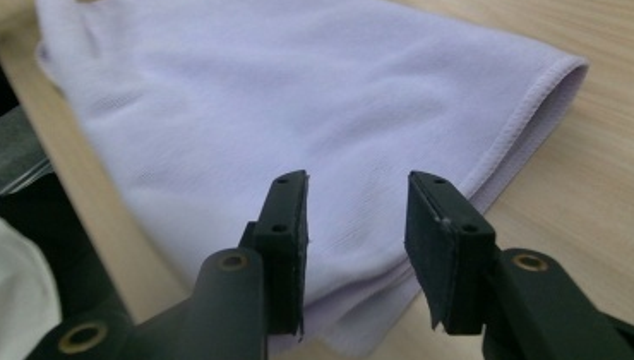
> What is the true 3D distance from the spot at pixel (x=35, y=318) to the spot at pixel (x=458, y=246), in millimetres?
Roughly 284 mm.
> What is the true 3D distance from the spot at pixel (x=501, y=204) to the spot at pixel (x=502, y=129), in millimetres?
Roughly 33 mm.
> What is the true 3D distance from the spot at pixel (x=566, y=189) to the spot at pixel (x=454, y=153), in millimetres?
Roughly 49 mm.
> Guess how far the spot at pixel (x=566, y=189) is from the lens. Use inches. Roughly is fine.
Roughly 6 in.
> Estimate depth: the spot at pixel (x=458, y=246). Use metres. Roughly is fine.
Roughly 0.07 m.
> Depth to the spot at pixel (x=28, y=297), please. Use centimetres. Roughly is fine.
Roughly 25 cm.
